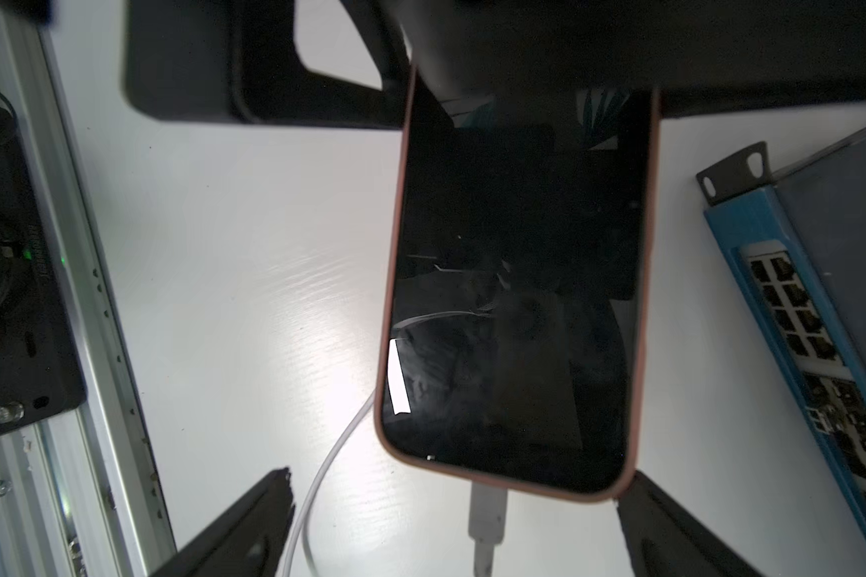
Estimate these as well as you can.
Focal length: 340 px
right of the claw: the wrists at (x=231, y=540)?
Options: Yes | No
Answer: No
